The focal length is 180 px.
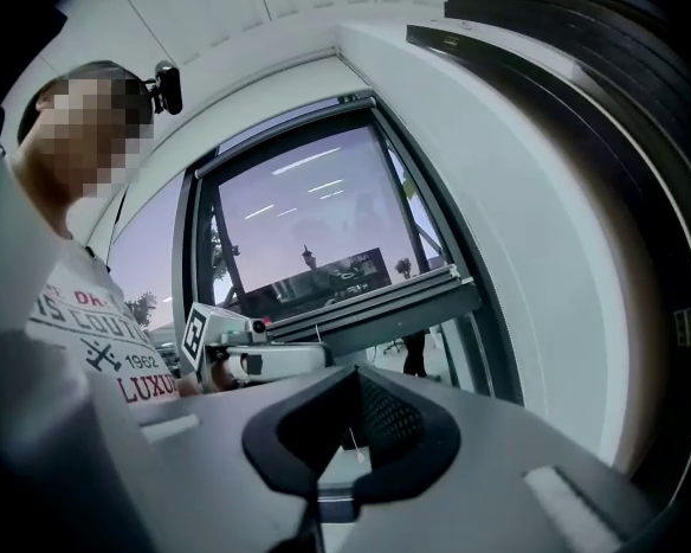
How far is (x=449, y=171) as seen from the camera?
39.3cm

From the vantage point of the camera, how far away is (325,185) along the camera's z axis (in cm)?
58.4

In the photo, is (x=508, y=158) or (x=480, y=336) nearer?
(x=508, y=158)

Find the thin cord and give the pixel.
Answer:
[355, 443]

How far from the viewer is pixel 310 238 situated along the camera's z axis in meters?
0.55

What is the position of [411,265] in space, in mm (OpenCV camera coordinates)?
(181, -30, 474)

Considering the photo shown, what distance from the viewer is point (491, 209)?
0.30 metres

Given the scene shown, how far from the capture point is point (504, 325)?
0.33m

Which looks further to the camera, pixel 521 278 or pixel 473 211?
pixel 473 211

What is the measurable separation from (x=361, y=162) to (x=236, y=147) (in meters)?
0.52

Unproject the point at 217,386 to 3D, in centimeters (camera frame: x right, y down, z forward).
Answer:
(-14.0, 11.7, 15.3)

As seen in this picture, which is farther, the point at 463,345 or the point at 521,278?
the point at 463,345

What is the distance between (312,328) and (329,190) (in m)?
0.45

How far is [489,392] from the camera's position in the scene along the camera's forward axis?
0.41 metres

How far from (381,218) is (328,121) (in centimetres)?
48.1

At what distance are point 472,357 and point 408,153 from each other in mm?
711

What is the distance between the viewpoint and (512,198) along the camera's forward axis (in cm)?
23.2

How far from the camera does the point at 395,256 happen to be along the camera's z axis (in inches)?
19.38
